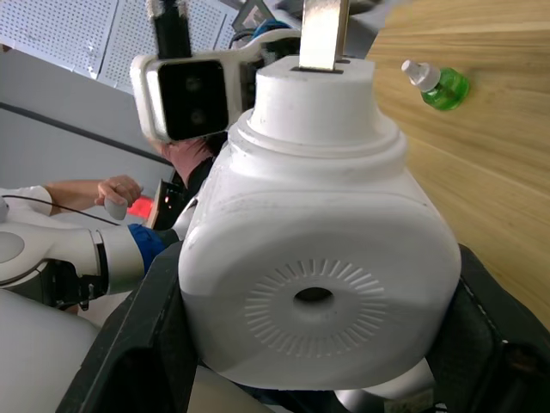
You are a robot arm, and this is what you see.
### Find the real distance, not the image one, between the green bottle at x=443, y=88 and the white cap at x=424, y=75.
30 mm.

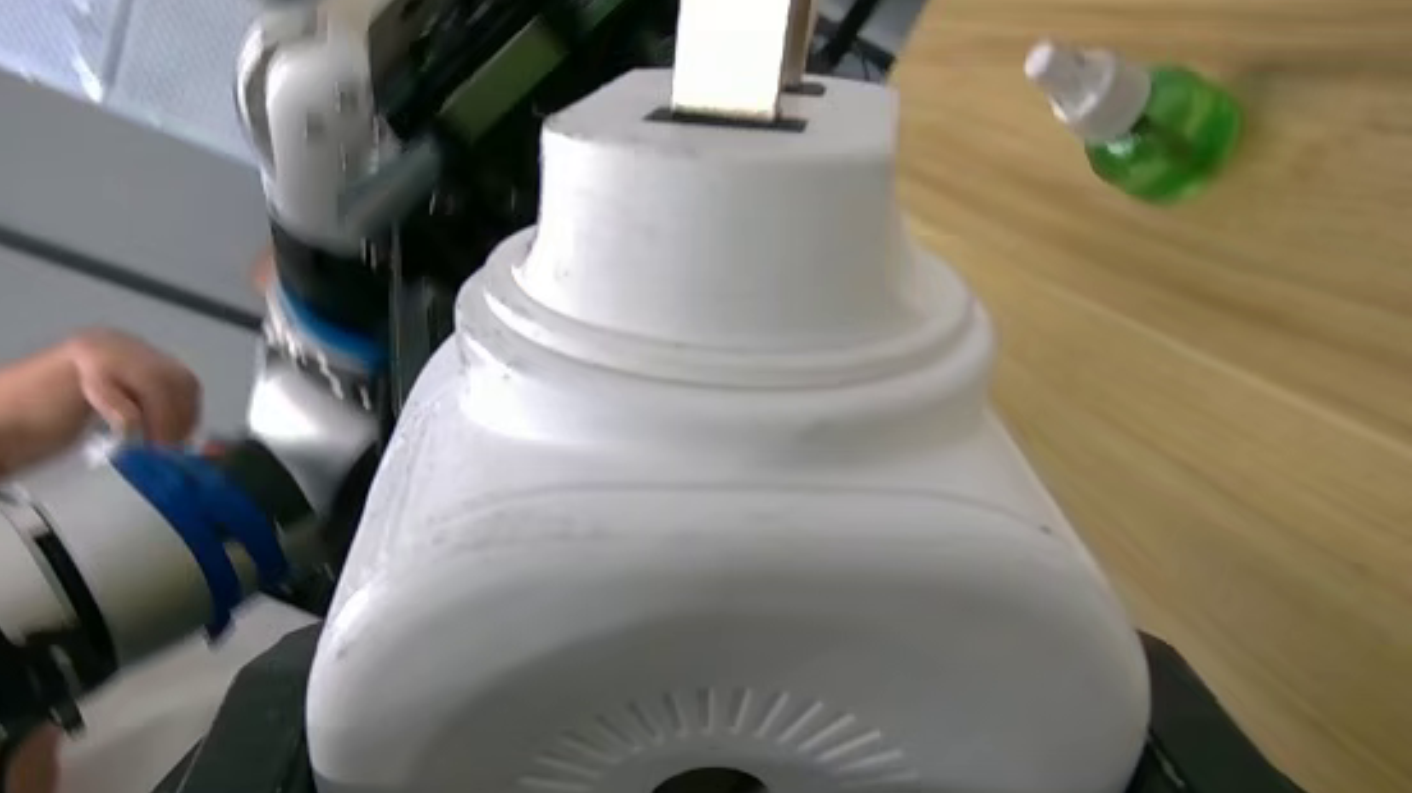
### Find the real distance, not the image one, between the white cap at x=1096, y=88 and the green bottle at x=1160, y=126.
29 mm.

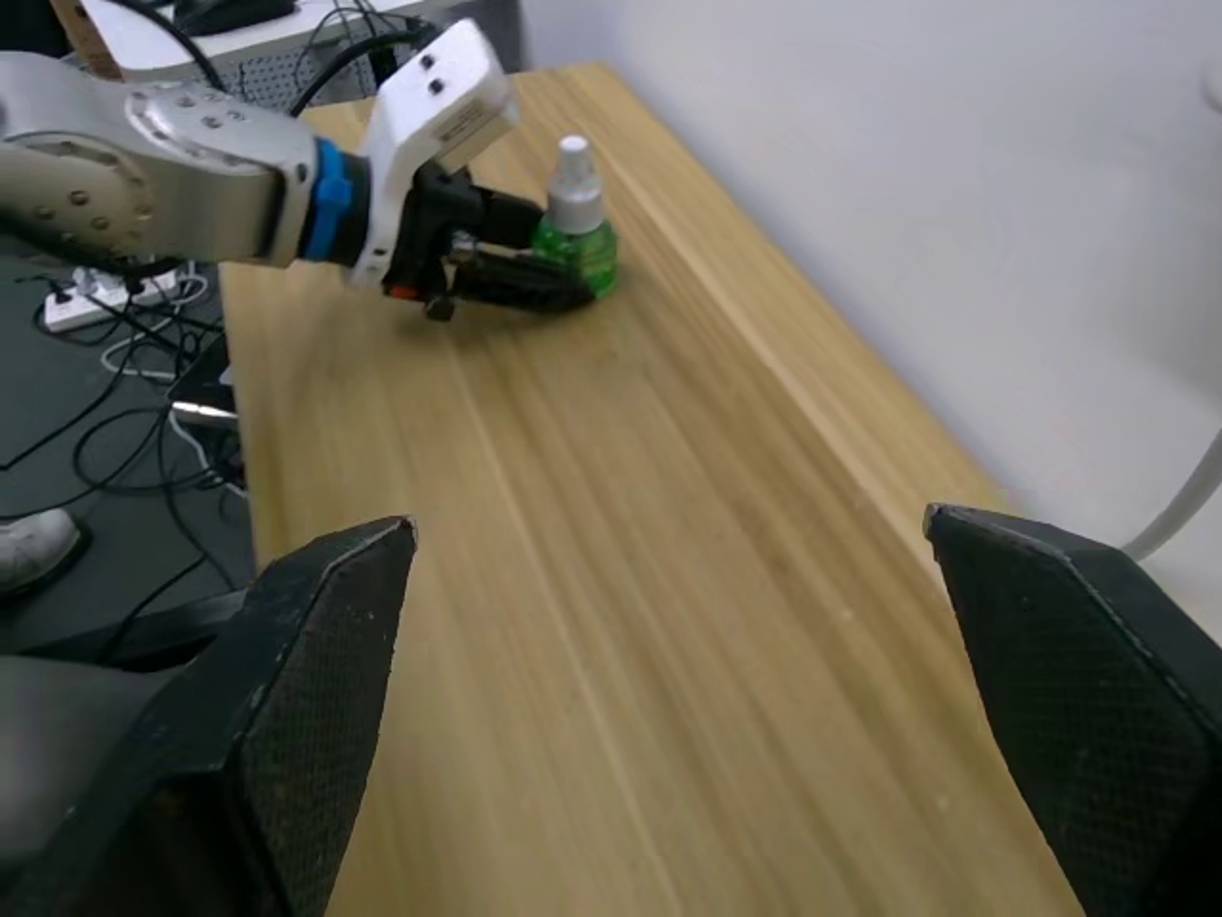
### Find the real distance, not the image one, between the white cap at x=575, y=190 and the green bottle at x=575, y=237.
23 mm.

